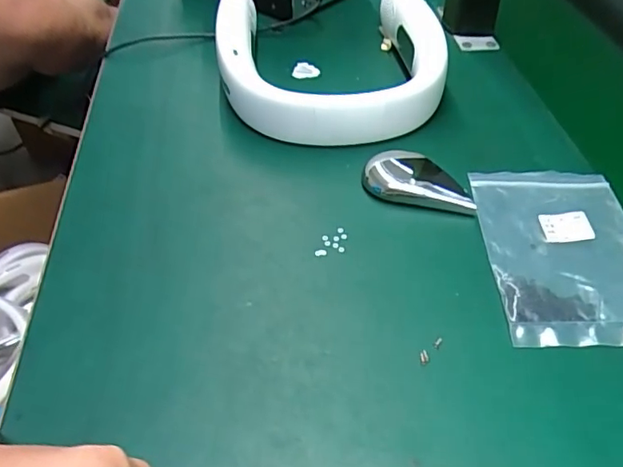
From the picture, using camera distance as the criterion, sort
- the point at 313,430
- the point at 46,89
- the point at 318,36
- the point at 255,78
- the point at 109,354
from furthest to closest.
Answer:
the point at 46,89
the point at 318,36
the point at 255,78
the point at 109,354
the point at 313,430

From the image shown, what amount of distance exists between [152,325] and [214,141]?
0.592 ft

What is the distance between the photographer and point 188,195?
0.385 metres

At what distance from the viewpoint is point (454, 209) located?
367 mm

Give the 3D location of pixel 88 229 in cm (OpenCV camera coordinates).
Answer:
(-14.7, -0.2, 35.8)

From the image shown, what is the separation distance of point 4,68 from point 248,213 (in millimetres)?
597

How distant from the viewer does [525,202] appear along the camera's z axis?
1.219 feet

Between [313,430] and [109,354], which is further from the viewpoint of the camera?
[109,354]

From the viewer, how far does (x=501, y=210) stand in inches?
14.52

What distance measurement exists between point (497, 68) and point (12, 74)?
67.2 centimetres

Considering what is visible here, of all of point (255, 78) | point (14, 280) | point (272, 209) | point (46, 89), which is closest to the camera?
point (272, 209)

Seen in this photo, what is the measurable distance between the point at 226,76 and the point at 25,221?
2.649ft

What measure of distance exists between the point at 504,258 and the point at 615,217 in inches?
3.34

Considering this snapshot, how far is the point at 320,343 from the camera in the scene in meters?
0.297

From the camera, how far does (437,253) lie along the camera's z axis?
1.125ft

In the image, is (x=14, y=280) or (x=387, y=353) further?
(x=14, y=280)

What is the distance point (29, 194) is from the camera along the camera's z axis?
1.034m

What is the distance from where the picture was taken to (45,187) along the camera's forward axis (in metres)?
1.027

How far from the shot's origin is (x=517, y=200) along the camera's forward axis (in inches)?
14.73

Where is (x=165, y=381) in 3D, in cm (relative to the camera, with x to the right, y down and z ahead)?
(-7.6, 7.7, 28.2)

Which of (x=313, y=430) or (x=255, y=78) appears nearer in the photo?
(x=313, y=430)

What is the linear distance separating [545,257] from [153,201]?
267 millimetres

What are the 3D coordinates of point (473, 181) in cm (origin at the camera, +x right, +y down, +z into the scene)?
(12.0, -3.9, 39.2)
